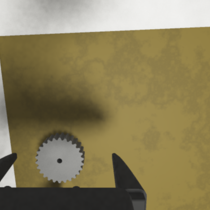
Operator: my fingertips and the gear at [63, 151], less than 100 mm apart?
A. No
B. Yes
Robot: B
